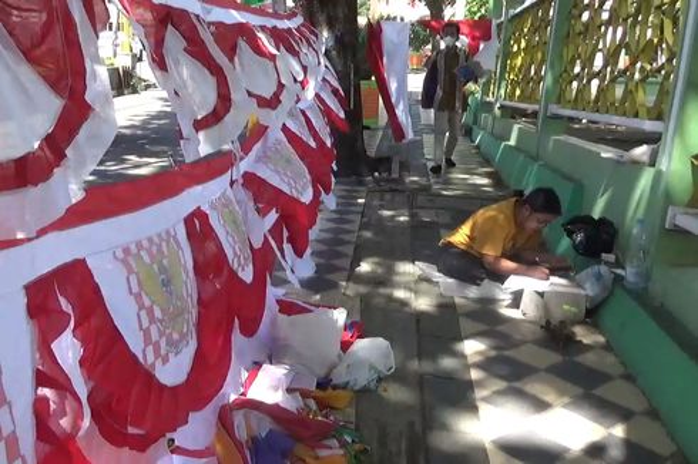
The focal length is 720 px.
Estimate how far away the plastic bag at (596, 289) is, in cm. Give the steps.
Opposite edges: (586, 268), (600, 303)
Physical size ≈ 22.8 cm
Apparent size = √((600 - 586)² + (303 - 268)²) = 38 px
Distance from the camera = focal length × physical size / apparent size = 720 × 22.8 / 38 = 432.0 cm
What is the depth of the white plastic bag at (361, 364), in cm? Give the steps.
Opposite edges: (331, 370), (394, 370)
Physical size ≈ 30.3 cm
Apparent size = 394 - 331 = 63 px
Distance from the camera = focal length × physical size / apparent size = 720 × 30.3 / 63 = 346.3 cm
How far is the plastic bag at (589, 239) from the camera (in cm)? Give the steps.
Opposite edges: (563, 230), (617, 230)
Physical size ≈ 33.9 cm
Apparent size = 617 - 563 = 54 px
Distance from the camera = focal length × physical size / apparent size = 720 × 33.9 / 54 = 452.0 cm
